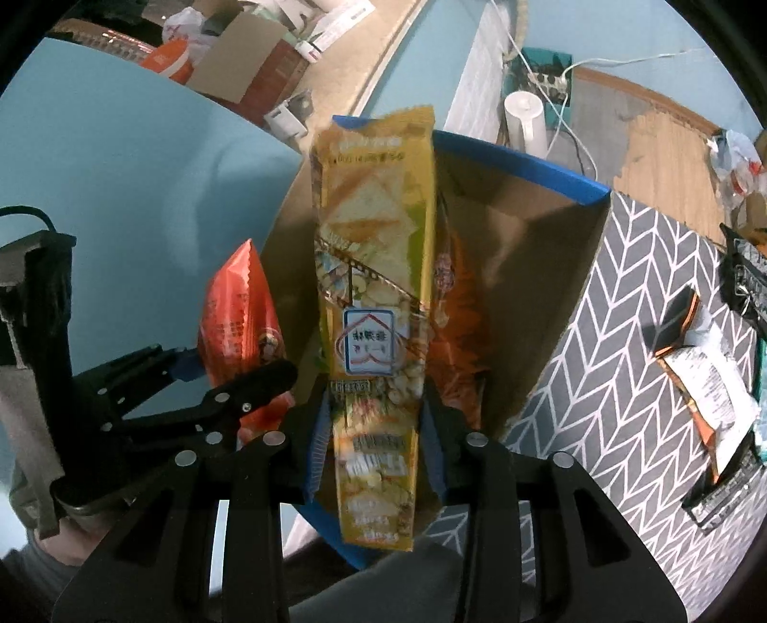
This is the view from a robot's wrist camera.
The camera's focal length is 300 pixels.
Input: Of the tall yellow snack packet seen at (374, 268) and the orange packet seen at (239, 311), which one is farther from the camera?
Output: The orange packet
Input: What's the z-distance of the grey herringbone cloth from the camera (cm)?
Output: 17 cm
Input: Not the pixel distance, the real one: how far is the tall yellow snack packet seen at (374, 268) from the orange packet seen at (239, 311) (cm)?
Output: 7 cm
Input: how wide the tall yellow snack packet seen at (374, 268) is (cm)?
Output: 3 cm
